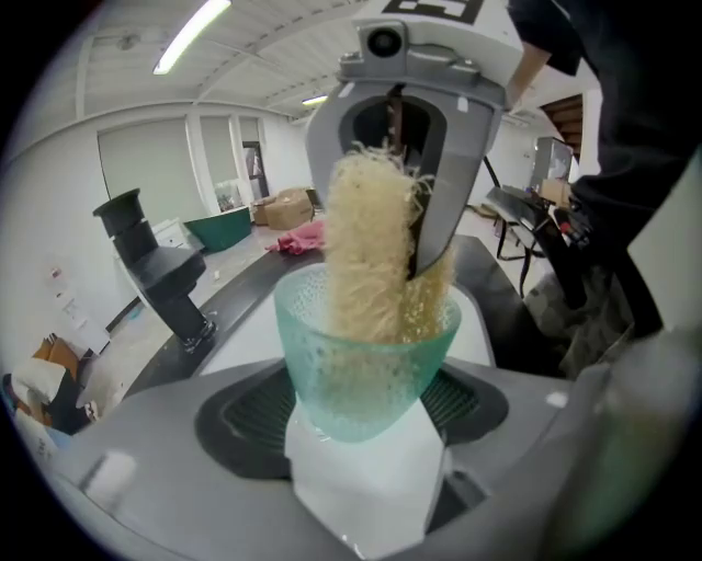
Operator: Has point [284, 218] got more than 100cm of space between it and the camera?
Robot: yep
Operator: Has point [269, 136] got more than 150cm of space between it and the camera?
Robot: yep
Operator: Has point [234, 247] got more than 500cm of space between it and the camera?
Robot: nope
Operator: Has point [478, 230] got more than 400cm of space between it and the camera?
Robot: nope
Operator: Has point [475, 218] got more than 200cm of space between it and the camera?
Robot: yep
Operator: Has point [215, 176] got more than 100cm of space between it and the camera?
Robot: yep
